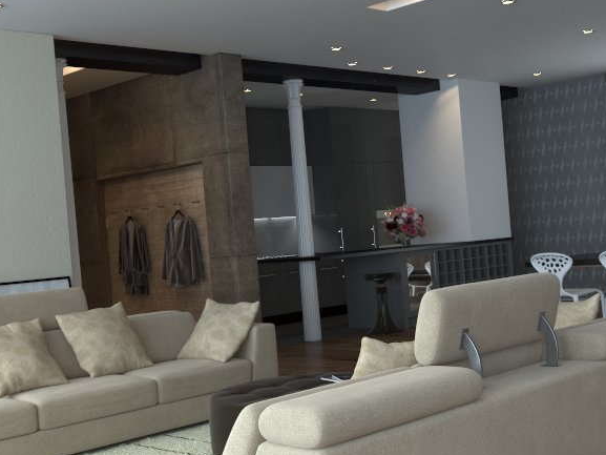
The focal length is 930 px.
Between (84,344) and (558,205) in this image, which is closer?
(84,344)

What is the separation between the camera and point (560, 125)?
41.9 ft

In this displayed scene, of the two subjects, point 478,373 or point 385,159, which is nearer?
point 478,373

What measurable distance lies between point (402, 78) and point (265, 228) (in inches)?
127

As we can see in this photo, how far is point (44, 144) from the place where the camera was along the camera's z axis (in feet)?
25.1

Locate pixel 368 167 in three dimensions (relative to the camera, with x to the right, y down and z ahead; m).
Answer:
(0.97, -0.89, 13.87)

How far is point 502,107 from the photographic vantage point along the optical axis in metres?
13.4

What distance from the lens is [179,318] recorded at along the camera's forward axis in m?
6.56

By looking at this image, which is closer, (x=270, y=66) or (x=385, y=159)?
(x=270, y=66)

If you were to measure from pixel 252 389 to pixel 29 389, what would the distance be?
1.38 meters

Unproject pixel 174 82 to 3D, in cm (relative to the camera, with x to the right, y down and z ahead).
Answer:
(-131, -148, 956)

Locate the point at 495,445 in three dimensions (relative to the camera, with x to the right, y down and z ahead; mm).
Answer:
(620, 701, 2984)

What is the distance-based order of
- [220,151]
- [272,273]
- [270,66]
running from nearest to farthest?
[220,151] → [270,66] → [272,273]

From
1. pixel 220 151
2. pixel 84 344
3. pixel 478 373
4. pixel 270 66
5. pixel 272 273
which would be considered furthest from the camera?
pixel 272 273

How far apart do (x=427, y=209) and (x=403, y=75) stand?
6.31 ft

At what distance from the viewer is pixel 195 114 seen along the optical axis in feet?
30.6

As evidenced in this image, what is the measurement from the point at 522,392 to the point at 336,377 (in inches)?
77.4

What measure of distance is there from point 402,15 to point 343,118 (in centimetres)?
552

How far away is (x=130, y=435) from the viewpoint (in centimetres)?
549

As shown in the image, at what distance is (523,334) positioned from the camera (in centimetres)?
350

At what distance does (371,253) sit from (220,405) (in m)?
5.84

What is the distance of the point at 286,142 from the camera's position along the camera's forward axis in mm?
13302

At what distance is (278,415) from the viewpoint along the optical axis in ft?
8.44
